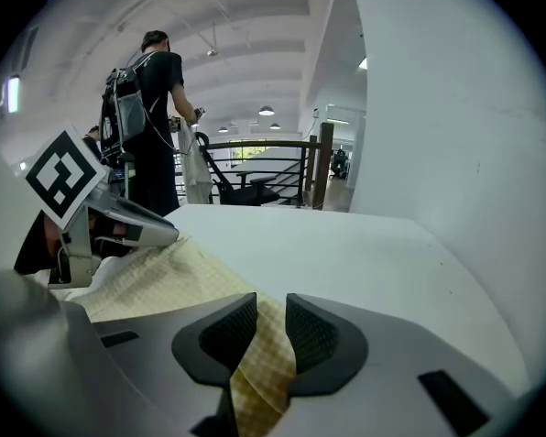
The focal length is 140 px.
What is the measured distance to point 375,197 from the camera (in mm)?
465

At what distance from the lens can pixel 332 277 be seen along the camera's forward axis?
0.571 feet

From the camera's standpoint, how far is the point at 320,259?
8.08 inches

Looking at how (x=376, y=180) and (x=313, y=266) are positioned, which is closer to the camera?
(x=313, y=266)

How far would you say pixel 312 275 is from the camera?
179mm

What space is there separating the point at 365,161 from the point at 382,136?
5.81 inches

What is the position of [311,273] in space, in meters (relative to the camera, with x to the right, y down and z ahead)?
(0.055, 0.078, 0.182)

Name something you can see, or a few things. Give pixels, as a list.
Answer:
- pants (166, 281)

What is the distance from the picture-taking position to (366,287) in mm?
152

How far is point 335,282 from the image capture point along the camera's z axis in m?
0.165

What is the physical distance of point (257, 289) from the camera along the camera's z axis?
0.519 feet

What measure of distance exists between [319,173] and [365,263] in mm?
1813

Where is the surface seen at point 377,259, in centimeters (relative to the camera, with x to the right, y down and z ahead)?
(18.0, 6.9, 19.6)

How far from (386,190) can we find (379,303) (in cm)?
43.0

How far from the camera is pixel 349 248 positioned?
0.739ft

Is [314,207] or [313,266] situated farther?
[314,207]

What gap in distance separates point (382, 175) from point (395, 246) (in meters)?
0.332

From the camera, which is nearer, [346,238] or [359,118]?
[346,238]
